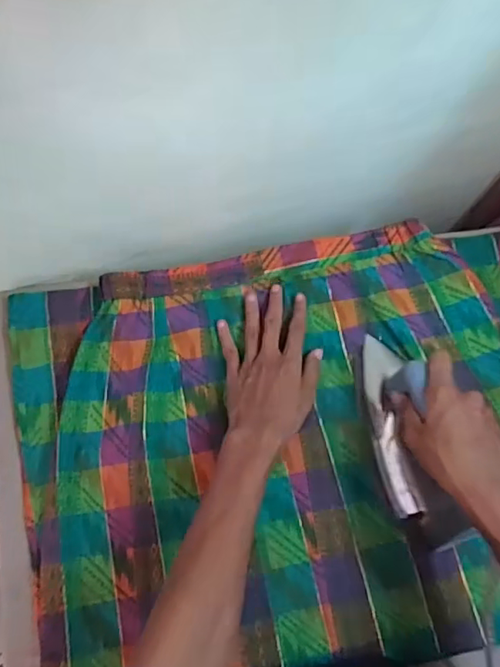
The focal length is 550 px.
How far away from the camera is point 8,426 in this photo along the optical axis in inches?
22.81

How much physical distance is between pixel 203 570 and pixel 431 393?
25.2 cm

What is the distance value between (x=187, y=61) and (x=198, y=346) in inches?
11.24

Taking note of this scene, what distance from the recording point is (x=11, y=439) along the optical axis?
0.573m

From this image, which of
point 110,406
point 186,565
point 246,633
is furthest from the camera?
point 110,406

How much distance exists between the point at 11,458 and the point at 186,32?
43.6 centimetres

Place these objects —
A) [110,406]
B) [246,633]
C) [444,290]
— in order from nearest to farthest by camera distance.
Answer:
[246,633]
[110,406]
[444,290]

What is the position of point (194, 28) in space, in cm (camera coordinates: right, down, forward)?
(-4.1, -22.2, 40.9)

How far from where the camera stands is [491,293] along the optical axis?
0.644 meters

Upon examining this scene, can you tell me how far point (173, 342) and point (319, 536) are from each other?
0.832ft

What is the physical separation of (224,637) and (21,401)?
0.330 metres

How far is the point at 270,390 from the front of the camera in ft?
1.800

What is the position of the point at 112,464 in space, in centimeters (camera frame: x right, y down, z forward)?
(-14.0, 13.4, 55.2)

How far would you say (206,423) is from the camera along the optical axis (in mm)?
588

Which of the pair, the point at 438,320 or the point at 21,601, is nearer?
the point at 21,601

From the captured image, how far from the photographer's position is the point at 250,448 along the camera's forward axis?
0.497 m

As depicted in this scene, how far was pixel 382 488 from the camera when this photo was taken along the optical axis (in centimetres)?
57.3

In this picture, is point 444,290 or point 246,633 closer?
point 246,633

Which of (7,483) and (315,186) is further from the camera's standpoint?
(315,186)

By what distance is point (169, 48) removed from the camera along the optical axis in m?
0.421

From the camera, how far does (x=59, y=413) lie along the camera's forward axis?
0.578 metres

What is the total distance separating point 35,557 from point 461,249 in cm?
57.9

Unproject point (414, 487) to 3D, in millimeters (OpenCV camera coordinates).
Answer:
(168, 159, 566)
